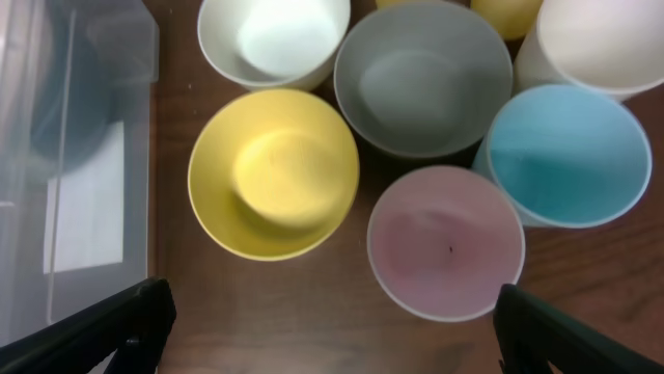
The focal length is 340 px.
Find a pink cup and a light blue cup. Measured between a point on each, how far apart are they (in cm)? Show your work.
Pink cup: pixel (446, 239), depth ≈ 24.3 cm
Light blue cup: pixel (565, 156), depth ≈ 21.8 cm
Offset in the image plane ≈ 9.1 cm
Depth offset = 24.3 − 21.8 = 2.5 cm
Straight-line distance = √(offset in the image plane² + depth offset²) = √(9.1² + 2.5²) = 9.4 cm
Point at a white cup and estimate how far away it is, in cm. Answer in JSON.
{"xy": [268, 39], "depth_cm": 30.1}
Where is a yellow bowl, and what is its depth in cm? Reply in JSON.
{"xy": [275, 164], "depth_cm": 27.3}
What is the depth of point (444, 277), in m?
0.234
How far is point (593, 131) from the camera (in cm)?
19.0
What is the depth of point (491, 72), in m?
0.239
